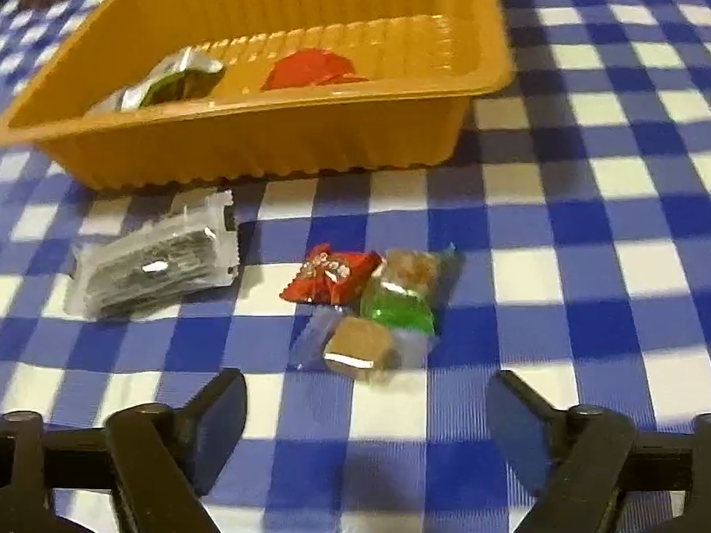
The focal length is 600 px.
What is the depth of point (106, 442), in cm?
8.1
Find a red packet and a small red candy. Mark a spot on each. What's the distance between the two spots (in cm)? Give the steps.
Red packet: at (312, 67), depth ≈ 31.2 cm
Small red candy: at (330, 274), depth ≈ 23.5 cm
Offset in the image plane ≈ 10.8 cm
Depth offset = 31.2 - 23.5 = 7.7 cm
Total distance = √(offset in the image plane² + depth offset²) = √(10.8² + 7.7²) = 13.3 cm
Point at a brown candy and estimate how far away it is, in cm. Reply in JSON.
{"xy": [360, 349], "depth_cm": 21.4}
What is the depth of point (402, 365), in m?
0.220
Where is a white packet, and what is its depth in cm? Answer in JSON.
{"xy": [165, 83], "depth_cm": 34.7}
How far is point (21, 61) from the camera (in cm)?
48.7
